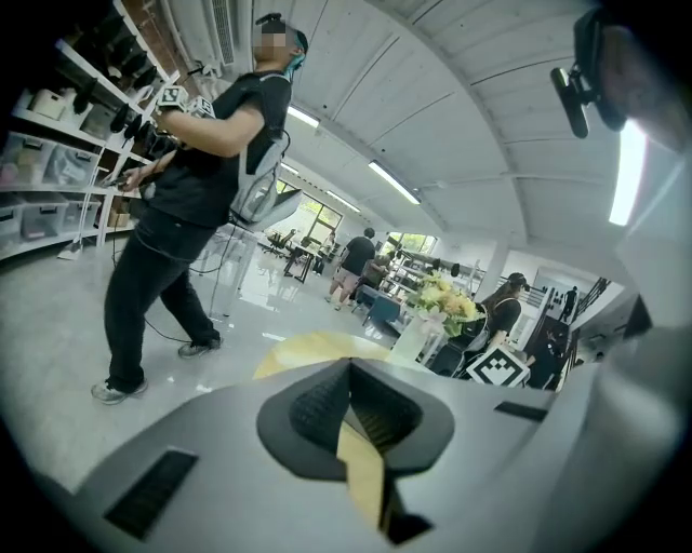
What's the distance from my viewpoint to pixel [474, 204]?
2.30 m
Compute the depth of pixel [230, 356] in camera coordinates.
0.93 m
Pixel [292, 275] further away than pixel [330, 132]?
yes
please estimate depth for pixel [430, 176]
2.33 m
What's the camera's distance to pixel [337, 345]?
0.46 m
